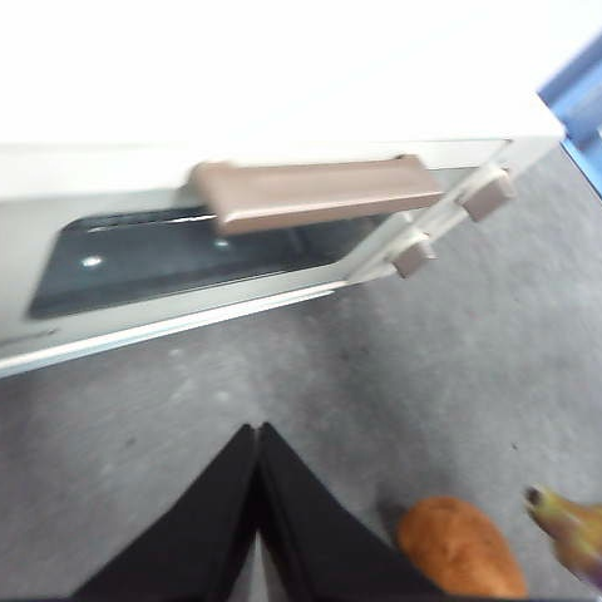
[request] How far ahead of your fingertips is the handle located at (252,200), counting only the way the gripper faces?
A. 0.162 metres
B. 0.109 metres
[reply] B
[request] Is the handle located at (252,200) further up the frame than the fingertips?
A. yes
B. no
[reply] A
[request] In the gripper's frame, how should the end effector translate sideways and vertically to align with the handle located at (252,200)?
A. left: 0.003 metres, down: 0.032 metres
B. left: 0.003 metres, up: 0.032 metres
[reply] B
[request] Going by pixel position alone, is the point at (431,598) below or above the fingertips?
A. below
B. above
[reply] A
